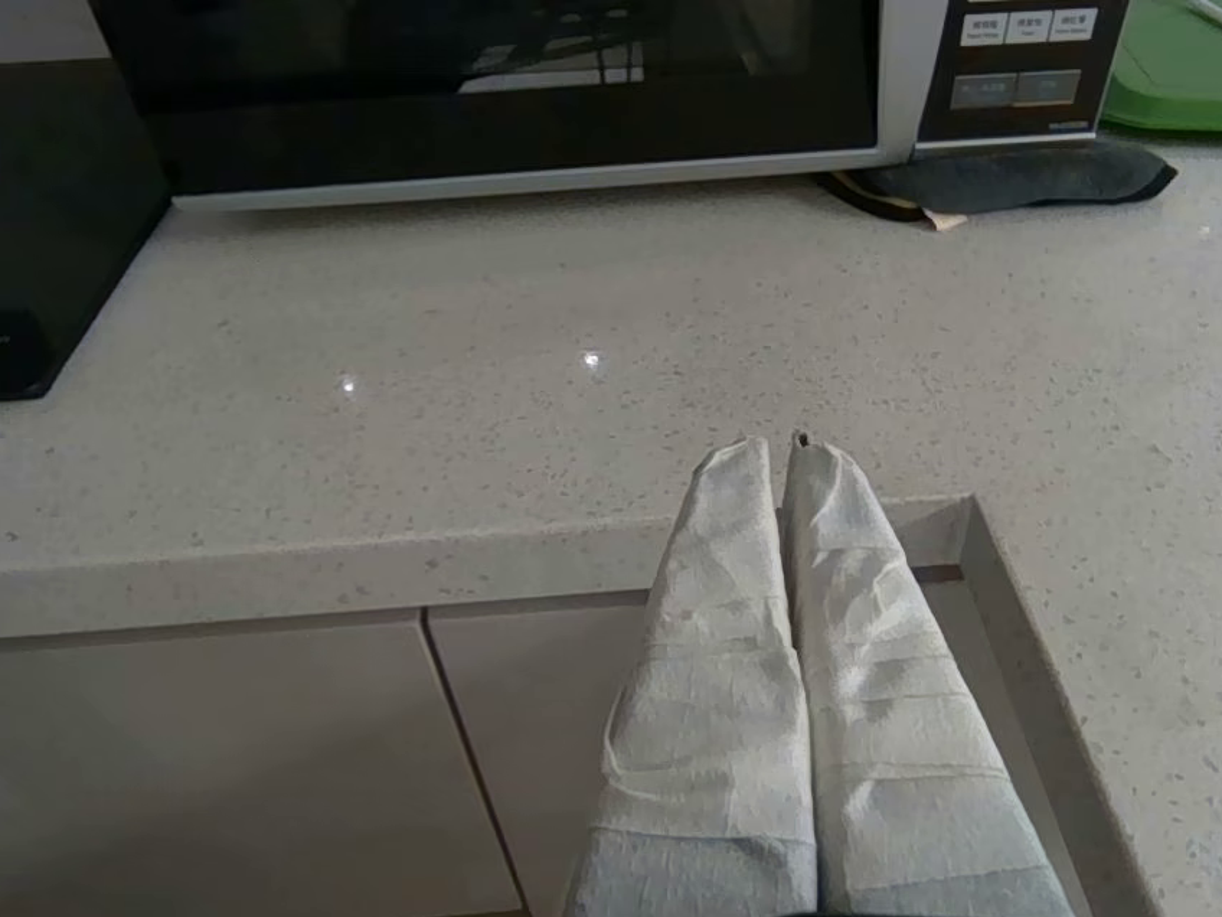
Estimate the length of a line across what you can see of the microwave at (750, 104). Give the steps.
Real size ~ 47.9 cm
Edge pixels: (134, 104), (1100, 104)
Apparent size = 1100 - 134 = 966 px
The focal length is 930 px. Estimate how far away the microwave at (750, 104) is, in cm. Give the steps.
Distance = focal length * real size / apparent size = 930 * 47.9 / 966 = 46.1 cm
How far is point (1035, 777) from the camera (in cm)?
30.0
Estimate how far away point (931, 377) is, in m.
0.397
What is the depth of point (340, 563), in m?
0.338
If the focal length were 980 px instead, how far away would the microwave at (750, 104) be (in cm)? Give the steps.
Distance = focal length * real size / apparent size = 980 * 47.9 / 966 = 48.6 cm
